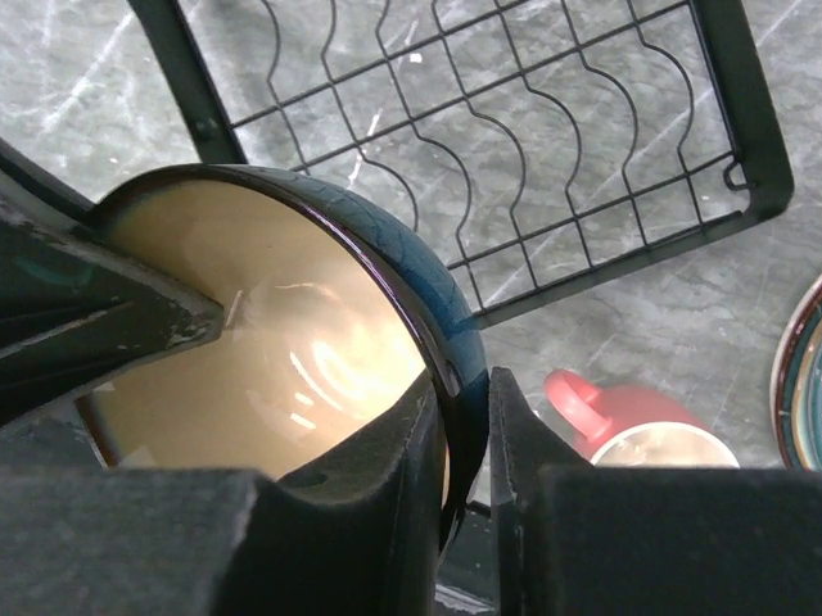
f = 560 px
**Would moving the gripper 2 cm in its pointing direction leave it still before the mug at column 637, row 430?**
Yes.

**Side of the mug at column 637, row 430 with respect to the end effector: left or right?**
Right.

